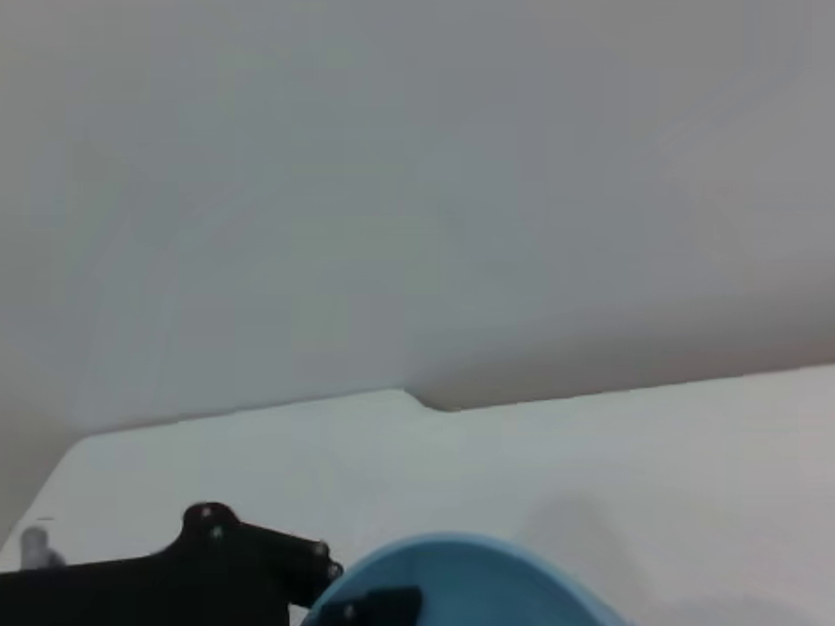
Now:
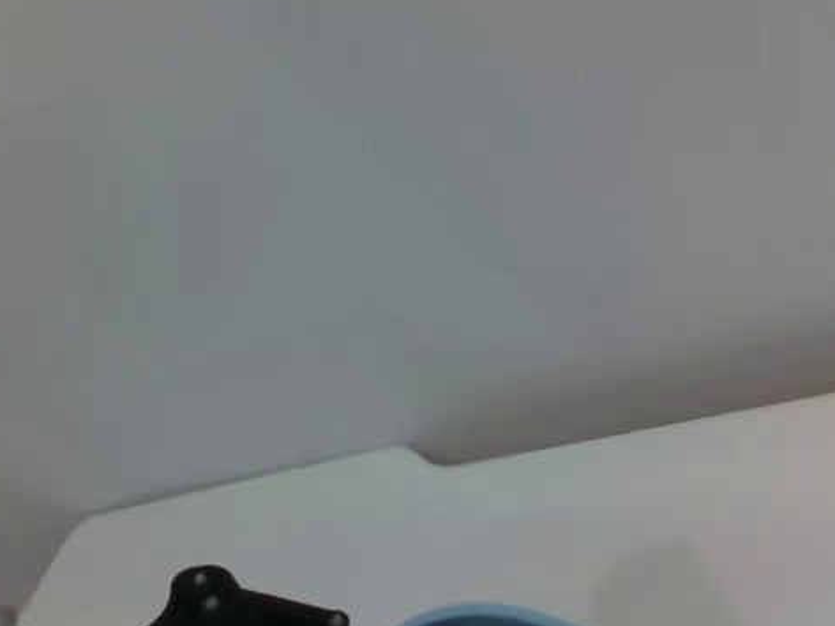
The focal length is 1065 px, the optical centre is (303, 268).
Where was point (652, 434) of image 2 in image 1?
[645, 395]
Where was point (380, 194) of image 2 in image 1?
[402, 148]
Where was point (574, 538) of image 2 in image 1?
[564, 488]
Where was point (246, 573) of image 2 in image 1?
[242, 501]
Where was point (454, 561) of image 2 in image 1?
[446, 502]
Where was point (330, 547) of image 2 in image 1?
[326, 482]
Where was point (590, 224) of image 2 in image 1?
[604, 191]
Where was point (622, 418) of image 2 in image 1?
[616, 378]
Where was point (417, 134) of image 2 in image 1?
[444, 93]
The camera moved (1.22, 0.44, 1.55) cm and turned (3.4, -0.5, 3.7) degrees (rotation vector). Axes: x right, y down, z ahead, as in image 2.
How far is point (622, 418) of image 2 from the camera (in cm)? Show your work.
In image 1: (616, 378)
Lens distortion: small
Corrected for the turn = (616, 378) rotated by (-3.4, 0.5, -3.7) degrees = (637, 422)
Shift in x = 637 − 622 = 15 px
Pixels from centre = 637 − 303 = 334 px
Depth = (focal length × move right − pixels from centre × move ahead) ÷ shift = (1065 × 1.22 − 334 × 1.55) ÷ 15 = (1299.3 − 517.7) ÷ 15 = 781.6 ÷ 15 = 52.1 cm
